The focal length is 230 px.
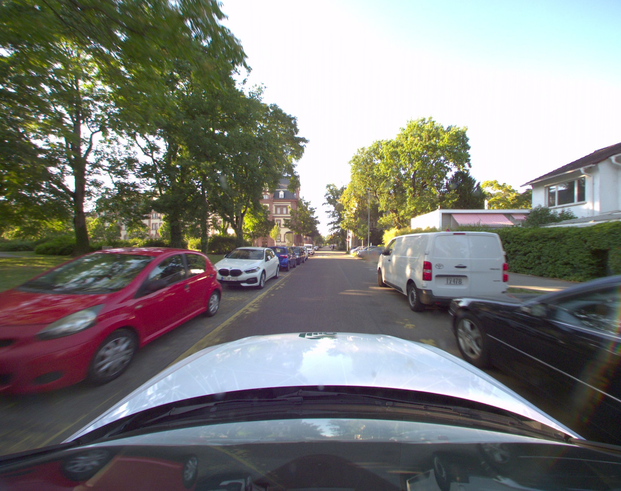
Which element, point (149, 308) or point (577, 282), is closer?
point (577, 282)

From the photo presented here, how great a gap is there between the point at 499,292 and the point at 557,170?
19904mm

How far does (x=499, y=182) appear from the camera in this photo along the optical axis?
51.4m

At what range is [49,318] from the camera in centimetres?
233

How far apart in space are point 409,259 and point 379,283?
3185mm

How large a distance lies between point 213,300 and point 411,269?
4.55m

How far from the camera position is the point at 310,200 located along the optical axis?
3563cm

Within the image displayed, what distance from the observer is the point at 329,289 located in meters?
8.07

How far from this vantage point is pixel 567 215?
12.5 m

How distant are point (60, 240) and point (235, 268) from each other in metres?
31.4

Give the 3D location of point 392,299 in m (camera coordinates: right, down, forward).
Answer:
(2.22, 1.57, 6.70)

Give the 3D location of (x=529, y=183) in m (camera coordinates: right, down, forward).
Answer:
(15.00, -4.18, 16.21)

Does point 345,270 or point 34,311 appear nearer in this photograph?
point 34,311

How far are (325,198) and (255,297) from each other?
2791 inches

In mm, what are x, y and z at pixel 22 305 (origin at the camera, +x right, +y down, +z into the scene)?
(-3056, 636, 2426)

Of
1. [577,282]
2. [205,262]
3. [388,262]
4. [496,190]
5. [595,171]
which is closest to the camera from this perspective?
[577,282]

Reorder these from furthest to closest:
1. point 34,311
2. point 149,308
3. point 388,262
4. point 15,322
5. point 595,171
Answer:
point 595,171 > point 388,262 > point 149,308 > point 34,311 > point 15,322

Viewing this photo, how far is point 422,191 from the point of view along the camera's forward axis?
136 feet

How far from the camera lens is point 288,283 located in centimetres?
942

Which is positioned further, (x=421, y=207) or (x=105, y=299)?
(x=421, y=207)

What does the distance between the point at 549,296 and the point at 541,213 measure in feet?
48.6

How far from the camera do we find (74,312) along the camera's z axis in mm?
2469

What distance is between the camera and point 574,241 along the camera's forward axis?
9.51 metres
